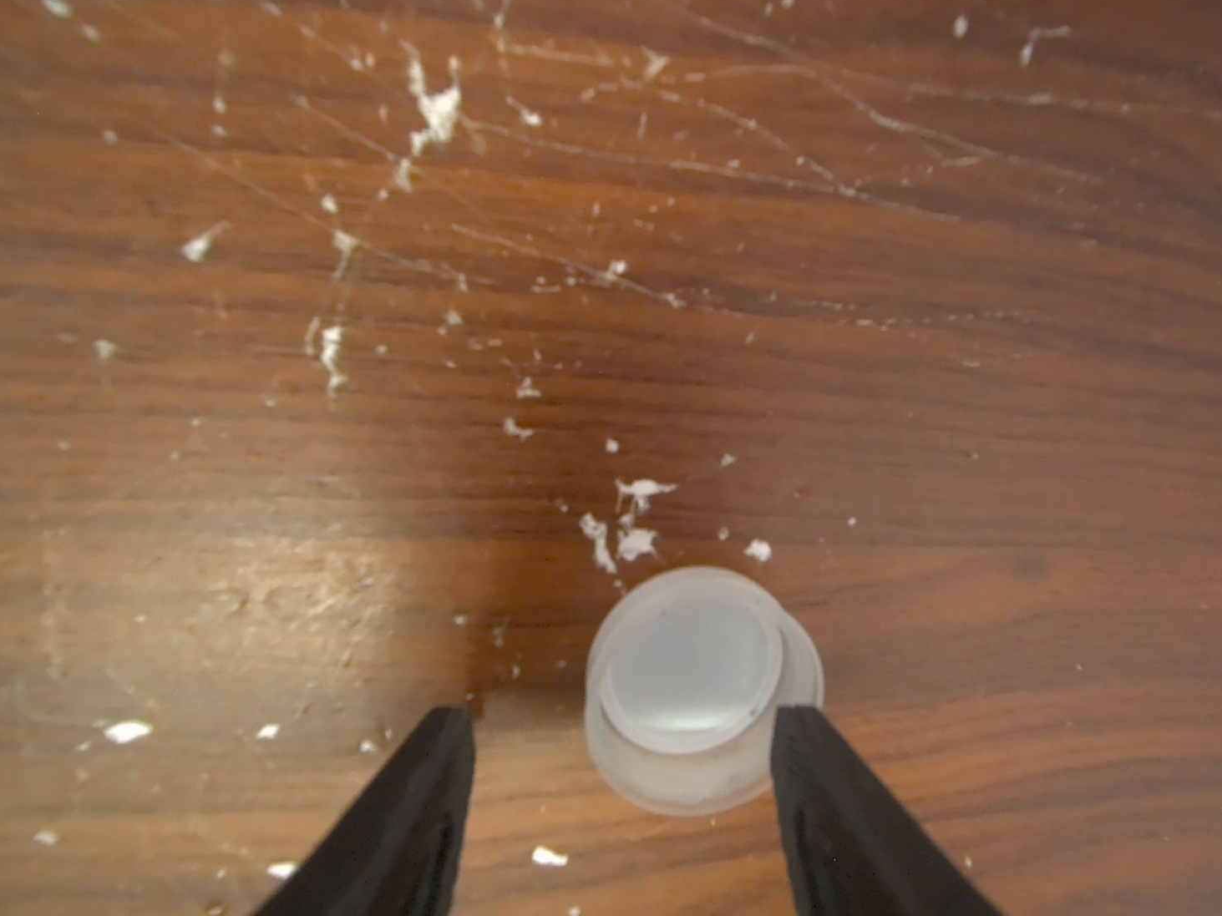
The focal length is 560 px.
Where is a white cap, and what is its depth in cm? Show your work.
Location: (702, 653)
Opposite edges: (625, 798), (760, 588)
Size in pixels = sqrt((760 - 625)**2 + (798 - 588)**2) = 250 px
Actual size ~ 4.9 cm
Depth = focal length * actual size / size in pixels = 560 * 4.9 / 250 = 11.0 cm
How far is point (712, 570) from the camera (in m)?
0.106
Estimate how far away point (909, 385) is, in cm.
10.6
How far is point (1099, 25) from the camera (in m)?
0.097
